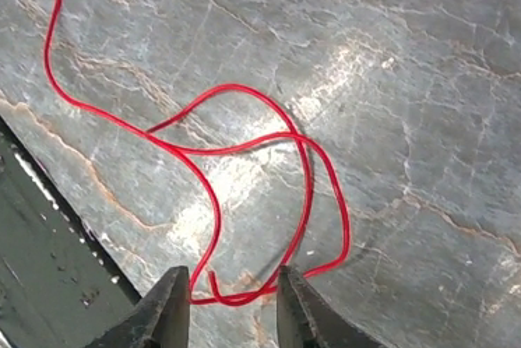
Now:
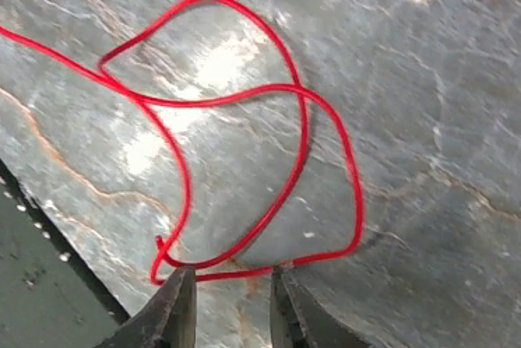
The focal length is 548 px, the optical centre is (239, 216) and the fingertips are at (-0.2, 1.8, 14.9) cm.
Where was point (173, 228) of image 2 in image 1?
[202, 252]
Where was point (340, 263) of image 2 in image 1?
[335, 275]
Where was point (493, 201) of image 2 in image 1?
[455, 219]
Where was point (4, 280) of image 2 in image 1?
[66, 301]
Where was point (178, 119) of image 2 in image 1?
[204, 164]
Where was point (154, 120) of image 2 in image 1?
[186, 166]
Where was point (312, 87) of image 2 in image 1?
[307, 134]
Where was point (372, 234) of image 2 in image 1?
[359, 250]
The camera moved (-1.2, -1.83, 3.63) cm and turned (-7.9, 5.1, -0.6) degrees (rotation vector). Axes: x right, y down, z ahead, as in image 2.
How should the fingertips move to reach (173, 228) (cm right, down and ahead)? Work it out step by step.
Same point in image 1: (202, 252)
Lens distortion: small
Without the rotation = (202, 252) rotated by (7.9, -5.1, 0.6) degrees = (152, 176)
Shift in y = 176 - 228 = -52 px
Pixels from centre = 176 - 216 = -40 px
Depth = (focal length * move down - pixels from centre * move ahead) / shift = (548 * (-1.83) - (-40) * 3.63) / (-52) = (-1002.84 - (-145.2)) / (-52) = -857.64 / (-52) = 16.5 cm
Right of the camera = (x - centre x) * depth / focal length = (173 - 239) * 16.5 / 548 = -2.0 cm
Down from the camera = (y - centre y) * depth / focal length = (228 - 216) * 16.5 / 548 = 0.4 cm
Offset = (right, down, depth) - fingertips = (-2.0, 0.4, 16.5) - (-0.2, 1.8, 14.9) = (-1.8, -1.4, 1.6) cm
Between the fingers? no
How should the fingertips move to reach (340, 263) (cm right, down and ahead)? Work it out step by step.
Same point in image 1: (335, 275)
Lens distortion: small
Without the rotation = (335, 275) rotated by (7.9, -5.1, 0.6) degrees = (285, 200)
Shift in y = 200 - 263 = -63 px
Pixels from centre = 200 - 216 = -16 px
Depth = (focal length * move down - pixels from centre * move ahead) / shift = (548 * (-1.83) - (-16) * 3.63) / (-63) = (-1002.84 - (-58.08)) / (-63) = -944.76 / (-63) = 15.0 cm
Right of the camera = (x - centre x) * depth / focal length = (340 - 239) * 15.0 / 548 = 2.8 cm
Down from the camera = (y - centre y) * depth / focal length = (263 - 216) * 15.0 / 548 = 1.3 cm
Offset = (right, down, depth) - fingertips = (2.8, 1.3, 15.0) - (-0.2, 1.8, 14.9) = (3.0, -0.5, 0.1) cm
Between the fingers? maybe
